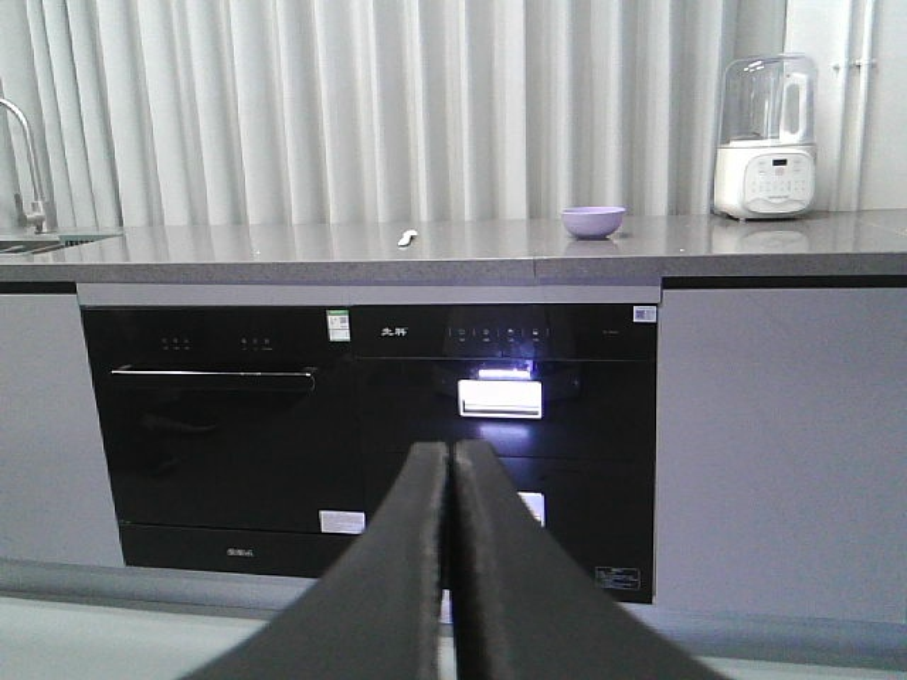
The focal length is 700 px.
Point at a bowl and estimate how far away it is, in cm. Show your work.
Position in the image: (590, 220)
Edges: (563, 222), (621, 222)
Size in the image = 621 − 563 = 58 px
Physical size ≈ 11.7 cm
Distance from the camera = focal length × physical size / size in the image = 700 × 11.7 / 58 = 141.2 cm
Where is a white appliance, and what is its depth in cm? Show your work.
Position in the image: (767, 142)
Edges: (764, 57), (764, 217)
Size in the image = 217 − 57 = 160 px
Physical size ≈ 36.3 cm
Distance from the camera = focal length × physical size / size in the image = 700 × 36.3 / 160 = 158.8 cm
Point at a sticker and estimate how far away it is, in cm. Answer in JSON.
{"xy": [335, 520], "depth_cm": 151.5}
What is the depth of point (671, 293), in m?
1.267
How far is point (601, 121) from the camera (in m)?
1.824
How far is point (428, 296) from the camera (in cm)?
134.9
